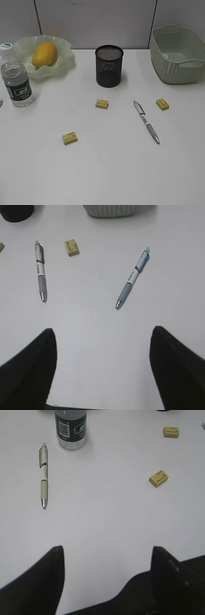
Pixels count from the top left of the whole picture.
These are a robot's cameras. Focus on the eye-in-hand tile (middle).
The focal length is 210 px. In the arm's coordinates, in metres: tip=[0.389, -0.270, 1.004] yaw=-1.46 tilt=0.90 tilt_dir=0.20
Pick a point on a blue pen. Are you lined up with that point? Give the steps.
Blue pen: at (133, 278)
Going straight down, the gripper lands at: (117, 382)
Gap right in the picture ≈ 0.038 m
Gap up in the picture ≈ 0.177 m
Picture right, in the arm's axes = (cos(yaw), sin(yaw)) = (cos(-1.46), sin(-1.46)) = (0.111, -0.994)
Picture up, in the arm's axes = (-sin(yaw), cos(yaw)) = (0.994, 0.111)
Move = gap right × picture right + gap up × picture up = 0.038 × (0.111, -0.994) + 0.177 × (0.994, 0.111) = (0.180, -0.018) m
New position = tip + move = (0.389, -0.270) + (0.180, -0.018) = (0.569, -0.288) m
Length of the move = √(0.180² + (-0.018)²) = 0.181 m
Lined up (within 0.02 m)? 0.181 ≥ 0.02, so no
